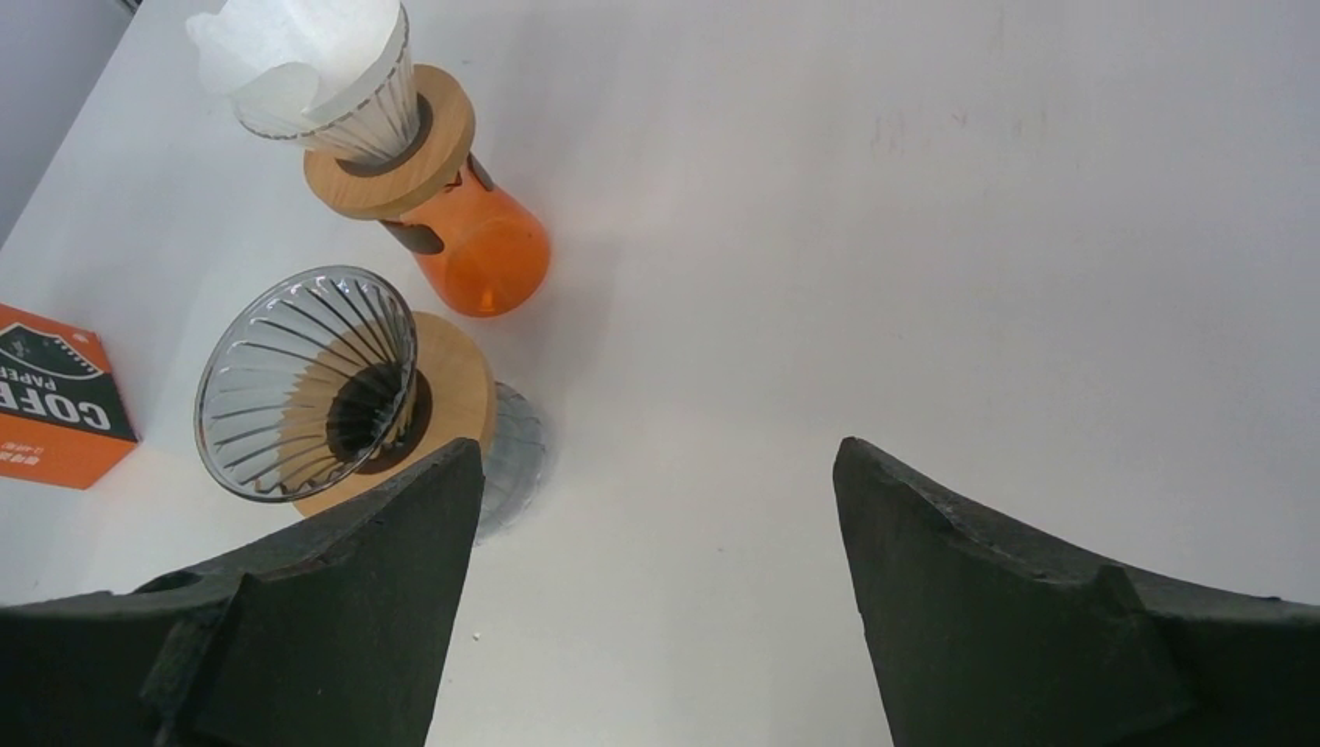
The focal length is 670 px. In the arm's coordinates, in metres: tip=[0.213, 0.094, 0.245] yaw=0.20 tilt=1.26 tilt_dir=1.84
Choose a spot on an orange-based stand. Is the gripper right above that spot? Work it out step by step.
Orange-based stand: at (473, 237)
Spot straight below the gripper: (758, 555)
Gap right in the picture ≈ -0.160 m
Gap up in the picture ≈ 0.189 m
Picture right, in the arm's axes = (cos(yaw), sin(yaw)) = (cos(0.20), sin(0.20)) = (0.980, 0.199)
Picture up, in the arm's axes = (-sin(yaw), cos(yaw)) = (-0.199, 0.980)
Move = gap right * picture right + gap up * picture up = -0.160 * (0.980, 0.199) + 0.189 * (-0.199, 0.980) = (-0.194, 0.153) m
Target = tip + move = (0.213, 0.094) + (-0.194, 0.153) = (0.019, 0.247) m
Length of the move = sqrt((-0.194)^2 + 0.153^2) = 0.247 m
Lined up (within 0.02 m)? 0.247 >= 0.02, so no
